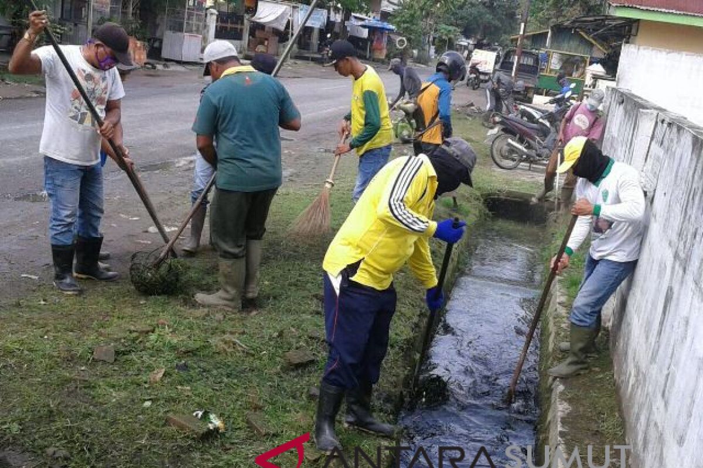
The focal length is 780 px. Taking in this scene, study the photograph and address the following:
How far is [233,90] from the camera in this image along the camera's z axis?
5.18m

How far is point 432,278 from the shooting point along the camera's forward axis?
4551mm

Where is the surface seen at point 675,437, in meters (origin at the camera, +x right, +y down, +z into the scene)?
(1.47, 0.93, 3.53)

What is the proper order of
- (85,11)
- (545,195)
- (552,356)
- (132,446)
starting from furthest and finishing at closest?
(85,11), (545,195), (552,356), (132,446)

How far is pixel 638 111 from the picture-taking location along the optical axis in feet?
24.2

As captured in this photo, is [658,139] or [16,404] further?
[658,139]

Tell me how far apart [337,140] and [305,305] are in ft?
32.9

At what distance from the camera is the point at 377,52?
176ft

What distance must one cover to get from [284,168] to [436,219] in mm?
3307

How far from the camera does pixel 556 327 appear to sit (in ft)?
21.6

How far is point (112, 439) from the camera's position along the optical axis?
12.4 feet

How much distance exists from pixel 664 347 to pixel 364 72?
12.7ft

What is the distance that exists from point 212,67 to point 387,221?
227 centimetres

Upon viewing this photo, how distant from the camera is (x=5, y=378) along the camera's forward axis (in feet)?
13.7

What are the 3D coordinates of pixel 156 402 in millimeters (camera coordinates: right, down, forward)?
(-1050, 908, 4188)

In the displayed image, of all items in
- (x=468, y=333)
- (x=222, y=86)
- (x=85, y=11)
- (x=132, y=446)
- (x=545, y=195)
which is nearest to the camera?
(x=132, y=446)

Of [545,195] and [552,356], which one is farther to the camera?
[545,195]

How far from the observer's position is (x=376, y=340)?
14.3ft

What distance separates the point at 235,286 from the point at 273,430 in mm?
1660

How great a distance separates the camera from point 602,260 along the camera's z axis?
5512 mm

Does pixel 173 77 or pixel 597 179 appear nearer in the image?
pixel 597 179

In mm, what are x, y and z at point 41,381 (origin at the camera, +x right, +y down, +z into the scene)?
(-1670, 795, 4203)

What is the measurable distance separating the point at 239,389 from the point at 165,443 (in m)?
0.74
